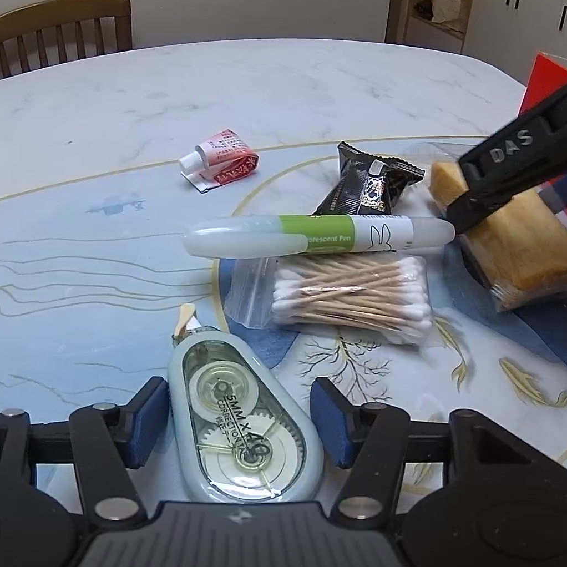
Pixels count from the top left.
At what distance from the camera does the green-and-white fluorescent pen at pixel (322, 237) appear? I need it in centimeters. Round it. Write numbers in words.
Eighteen centimetres
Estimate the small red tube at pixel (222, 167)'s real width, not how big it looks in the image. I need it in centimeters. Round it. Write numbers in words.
Four centimetres
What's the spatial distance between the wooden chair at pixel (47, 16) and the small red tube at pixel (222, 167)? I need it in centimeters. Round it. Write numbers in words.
Ninety-five centimetres
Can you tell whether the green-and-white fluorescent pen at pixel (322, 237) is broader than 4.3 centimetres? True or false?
False
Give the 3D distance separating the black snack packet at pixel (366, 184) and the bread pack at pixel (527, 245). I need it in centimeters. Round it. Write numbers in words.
Nine centimetres
